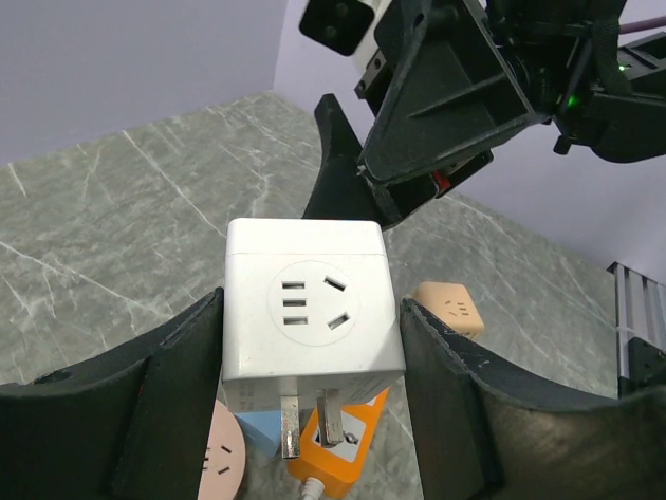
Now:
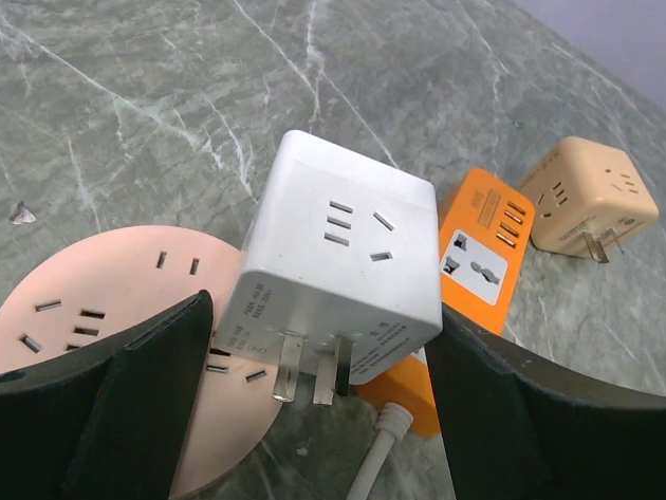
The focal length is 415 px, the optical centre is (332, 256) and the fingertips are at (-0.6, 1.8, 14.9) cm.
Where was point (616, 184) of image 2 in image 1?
[453, 311]
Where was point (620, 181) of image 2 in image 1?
[455, 308]
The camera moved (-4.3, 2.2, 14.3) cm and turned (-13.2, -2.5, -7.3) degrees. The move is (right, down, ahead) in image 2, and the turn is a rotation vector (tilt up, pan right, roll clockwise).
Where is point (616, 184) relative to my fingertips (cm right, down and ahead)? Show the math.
Match in image 1: (453, 311)
Lens distortion: small
With the camera's turn undone = (453, 311) rotated by (13.2, 2.5, 7.3) degrees = (470, 231)
Shift in x = 470 - 616 = -146 px
Pixels from centre = 470 - 332 = 138 px
Depth = (focal length × move right - pixels from centre × move ahead) / shift = (415 × (-4.3) - 138 × 14.3) / (-146) = (-1784.5 - 1973.4) / (-146) = -3757.9 / (-146) = 25.7 cm
Right of the camera ≈ 17.8 cm
Down from the camera ≈ -4.5 cm
Offset = (right, down, depth) - fingertips = (17.8, -4.5, 25.7) - (-0.6, 1.8, 14.9) = (18.4, -6.3, 10.8) cm
Would closing now pinch that exact spot? no
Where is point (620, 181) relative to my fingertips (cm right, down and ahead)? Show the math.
Match in image 1: (455, 308)
Lens distortion: small
With the camera's turn undone = (455, 308) rotated by (13.2, 2.5, 7.3) degrees = (473, 229)
Shift in x = 473 - 620 = -147 px
Pixels from centre = 473 - 332 = 141 px
Depth = (focal length × move right - pixels from centre × move ahead) / shift = (415 × (-4.3) - 141 × 14.3) / (-147) = (-1784.5 - 2016.3) / (-147) = -3800.8 / (-147) = 25.9 cm
Right of the camera ≈ 18.2 cm
Down from the camera ≈ -4.8 cm
Offset = (right, down, depth) - fingertips = (18.2, -4.8, 25.9) - (-0.6, 1.8, 14.9) = (18.8, -6.6, 11.0) cm
Would closing now pinch that exact spot? no
